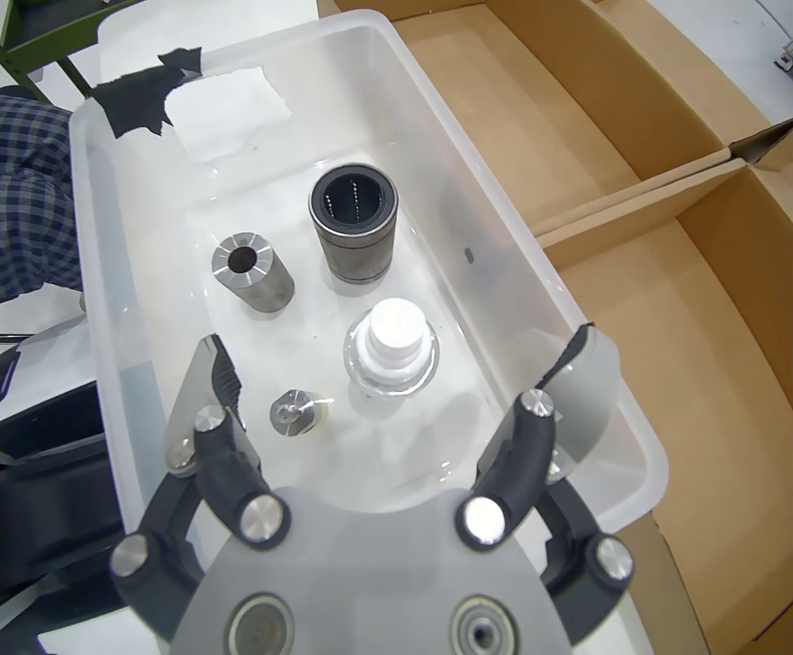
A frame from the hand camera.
Physically, the white paper label located at column 227, row 123 is about 7.0 centimetres in length.
Edge to edge, the white paper label located at column 227, row 123 spans 4.4 centimetres.
distance from the steel sleeve located at column 250, row 270 to the white paper label located at column 227, row 123 is roughly 11.1 centimetres
